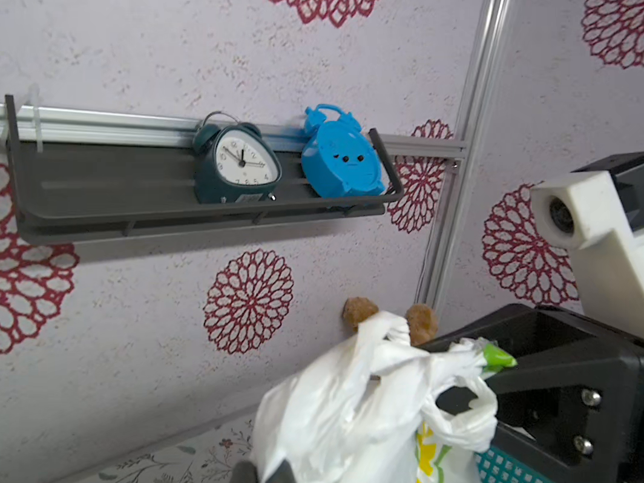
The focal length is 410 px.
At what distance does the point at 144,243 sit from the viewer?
471 millimetres

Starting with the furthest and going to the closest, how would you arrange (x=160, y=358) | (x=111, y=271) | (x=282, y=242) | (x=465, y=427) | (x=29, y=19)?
(x=282, y=242), (x=160, y=358), (x=111, y=271), (x=29, y=19), (x=465, y=427)

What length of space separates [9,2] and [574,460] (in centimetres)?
49.0

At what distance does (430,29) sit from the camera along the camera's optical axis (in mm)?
682

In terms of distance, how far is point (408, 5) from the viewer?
638 mm

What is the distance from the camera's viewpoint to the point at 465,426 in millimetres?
160

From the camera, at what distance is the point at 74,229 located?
13.33 inches

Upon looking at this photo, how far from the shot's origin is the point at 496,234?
0.85m

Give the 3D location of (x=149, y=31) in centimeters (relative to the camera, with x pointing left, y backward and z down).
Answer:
(18.1, -40.8, -20.5)

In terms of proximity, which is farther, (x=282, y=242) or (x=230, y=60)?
(x=282, y=242)

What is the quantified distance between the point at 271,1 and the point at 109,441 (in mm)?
571

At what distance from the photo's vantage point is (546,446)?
0.19 metres

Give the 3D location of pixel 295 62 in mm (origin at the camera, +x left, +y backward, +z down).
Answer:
(40, -538, -221)

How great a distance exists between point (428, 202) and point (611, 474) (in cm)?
67.3

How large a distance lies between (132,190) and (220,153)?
98 millimetres

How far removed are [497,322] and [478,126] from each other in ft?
2.18

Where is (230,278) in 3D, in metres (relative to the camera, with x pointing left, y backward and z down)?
(0.136, -0.574, 0.051)

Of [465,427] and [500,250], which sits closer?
[465,427]

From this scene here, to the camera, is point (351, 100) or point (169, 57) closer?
point (169, 57)

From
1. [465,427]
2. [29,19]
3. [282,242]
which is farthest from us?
[282,242]

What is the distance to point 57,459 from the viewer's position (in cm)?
47.0

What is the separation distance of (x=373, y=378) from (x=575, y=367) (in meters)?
0.10

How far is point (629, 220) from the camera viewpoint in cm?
20.7
